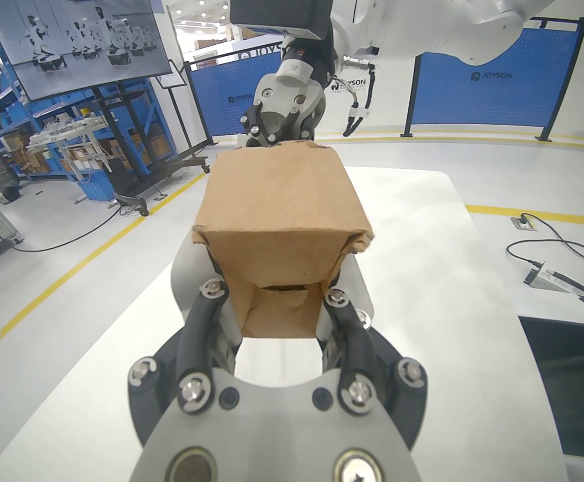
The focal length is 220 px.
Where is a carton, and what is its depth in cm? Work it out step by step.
Position in the image: (278, 201)
Edges: (221, 267), (358, 199)
Size in pixels = √((358 − 221)² + (267 − 199)²) = 153 px
Physical size ≈ 6.4 cm
Depth = focal length × physical size ÷ size in pixels = 220 × 6.4 ÷ 153 = 9.2 cm
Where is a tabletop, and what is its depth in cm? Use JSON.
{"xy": [433, 283], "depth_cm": 34.8}
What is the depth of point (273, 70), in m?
2.67
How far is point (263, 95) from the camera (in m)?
0.23
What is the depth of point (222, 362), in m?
0.08
